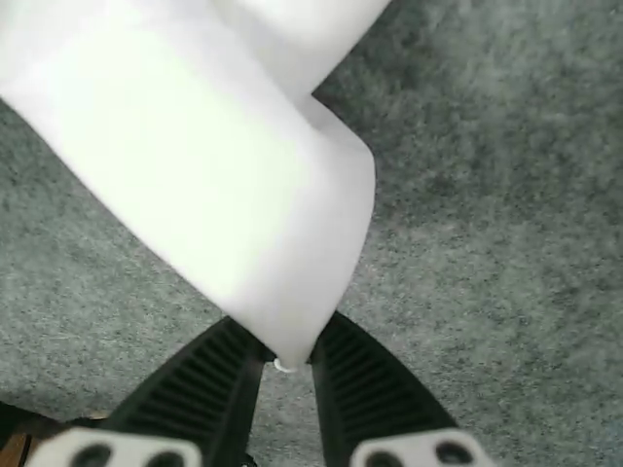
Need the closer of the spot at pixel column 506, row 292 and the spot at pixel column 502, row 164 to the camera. spot at pixel column 502, row 164
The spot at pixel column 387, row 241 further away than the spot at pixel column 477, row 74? Yes
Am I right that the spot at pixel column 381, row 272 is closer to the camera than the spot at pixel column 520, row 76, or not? No
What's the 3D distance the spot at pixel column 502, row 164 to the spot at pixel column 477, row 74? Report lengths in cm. 3.2
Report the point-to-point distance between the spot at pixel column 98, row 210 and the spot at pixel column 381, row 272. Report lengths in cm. 11.3
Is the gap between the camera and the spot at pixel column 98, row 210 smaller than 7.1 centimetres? No
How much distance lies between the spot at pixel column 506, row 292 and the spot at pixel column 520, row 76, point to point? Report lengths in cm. 8.6
